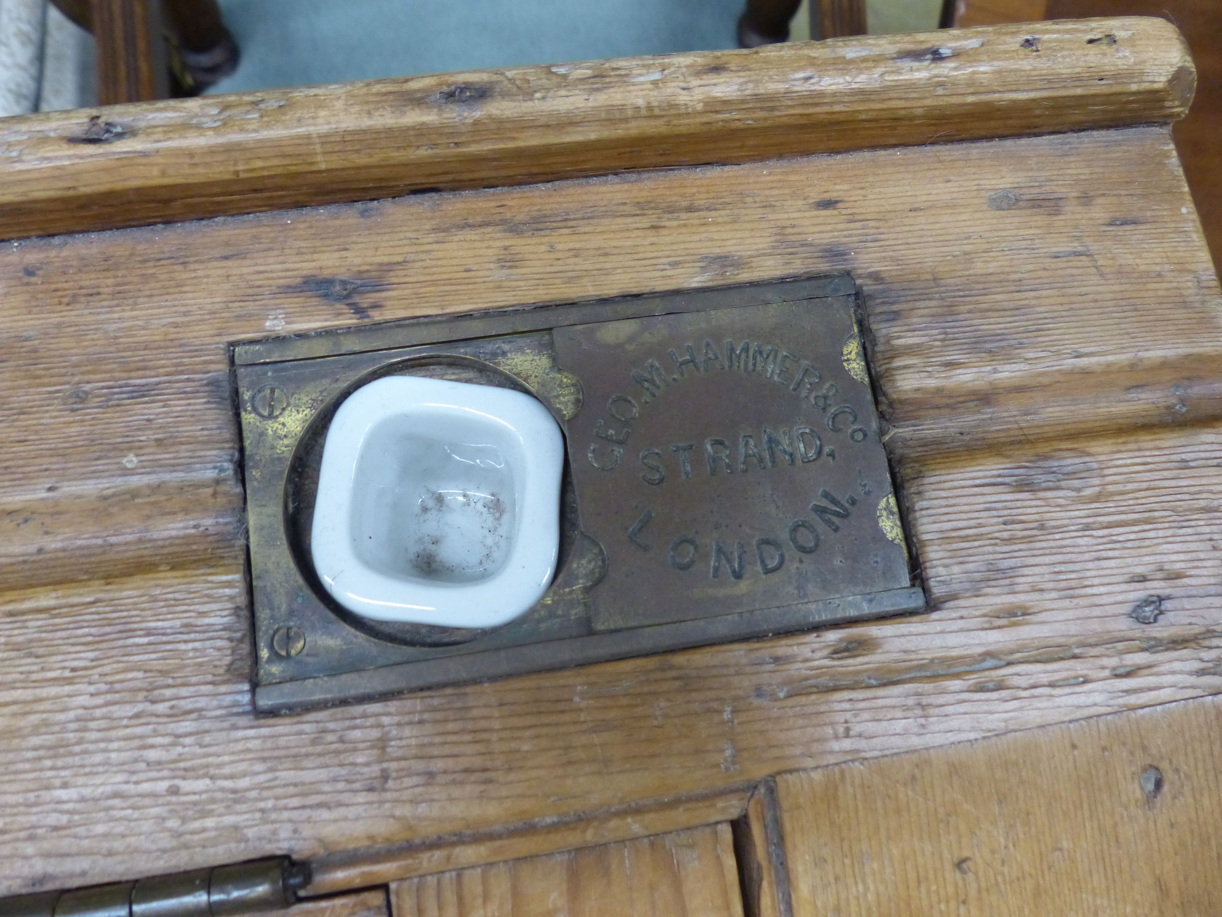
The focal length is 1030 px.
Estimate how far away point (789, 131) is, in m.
0.191
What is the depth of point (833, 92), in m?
0.187
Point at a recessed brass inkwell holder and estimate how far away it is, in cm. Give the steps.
Pixel: (643, 490)
Opposite edges: (252, 530), (882, 446)
Size in the image = sqrt((882 - 252)^2 + (530 - 446)^2) = 636 px
True size: about 11.0 cm
Depth = focal length * true size / size in the image = 1030 * 11.0 / 636 = 17.8 cm
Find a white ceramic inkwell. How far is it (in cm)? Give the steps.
Pixel: (438, 503)
Opposite edges: (342, 605), (533, 397)
Size in the image = sqrt((533 - 342)^2 + (605 - 397)^2) = 282 px
True size: about 5.0 cm
Depth = focal length * true size / size in the image = 1030 * 5.0 / 282 = 18.3 cm
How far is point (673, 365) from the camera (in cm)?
18.4
